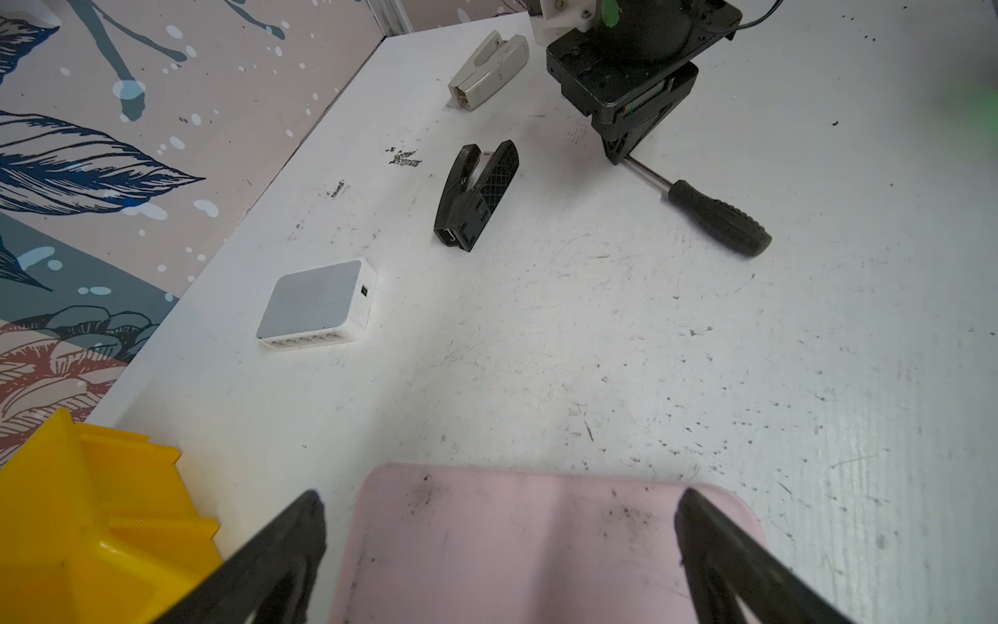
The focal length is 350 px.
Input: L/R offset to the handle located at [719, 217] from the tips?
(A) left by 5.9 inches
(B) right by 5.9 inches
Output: (B) right by 5.9 inches
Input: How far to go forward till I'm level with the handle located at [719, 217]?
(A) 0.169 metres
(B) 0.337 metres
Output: (A) 0.169 metres
